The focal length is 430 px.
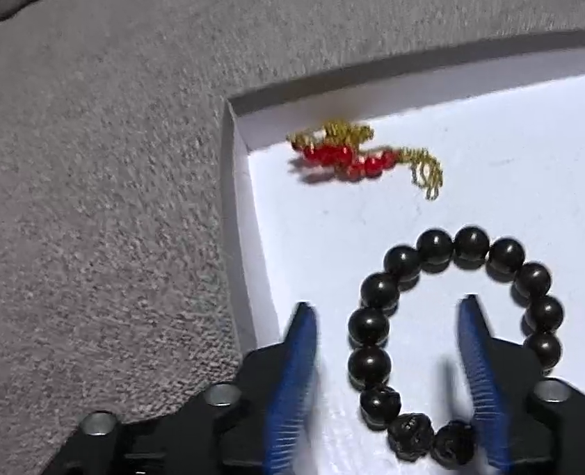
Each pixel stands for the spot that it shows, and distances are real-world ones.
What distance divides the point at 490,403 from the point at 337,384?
0.073 meters

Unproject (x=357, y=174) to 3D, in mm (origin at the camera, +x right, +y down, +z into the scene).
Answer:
(30, -30, 200)

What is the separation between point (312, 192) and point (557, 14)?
281 millimetres

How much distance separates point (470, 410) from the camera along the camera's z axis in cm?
12.7

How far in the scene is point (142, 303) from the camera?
18.0 centimetres

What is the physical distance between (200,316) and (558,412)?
13.8 centimetres

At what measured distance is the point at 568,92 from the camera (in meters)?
0.210

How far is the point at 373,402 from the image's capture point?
0.422 feet

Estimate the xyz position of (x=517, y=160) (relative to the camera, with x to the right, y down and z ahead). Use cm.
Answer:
(11.0, -3.7, 18.8)

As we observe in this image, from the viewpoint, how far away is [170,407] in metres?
0.150

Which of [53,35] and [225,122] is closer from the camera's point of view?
[225,122]

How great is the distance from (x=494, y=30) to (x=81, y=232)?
0.309 metres

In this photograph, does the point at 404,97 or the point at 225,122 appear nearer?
the point at 225,122

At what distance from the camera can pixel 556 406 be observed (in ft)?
0.217

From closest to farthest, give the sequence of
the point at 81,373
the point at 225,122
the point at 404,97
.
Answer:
the point at 81,373 < the point at 225,122 < the point at 404,97

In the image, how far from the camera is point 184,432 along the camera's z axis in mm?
75

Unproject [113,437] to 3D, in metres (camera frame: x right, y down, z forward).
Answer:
(-0.038, 0.039, 0.074)

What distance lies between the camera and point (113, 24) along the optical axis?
37.6 centimetres

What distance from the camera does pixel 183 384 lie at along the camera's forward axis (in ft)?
0.511

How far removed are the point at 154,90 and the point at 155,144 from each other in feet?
0.207

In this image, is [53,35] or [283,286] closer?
[283,286]

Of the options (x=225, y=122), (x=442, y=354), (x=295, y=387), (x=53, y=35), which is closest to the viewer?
(x=295, y=387)

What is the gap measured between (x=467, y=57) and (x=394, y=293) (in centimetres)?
14.1
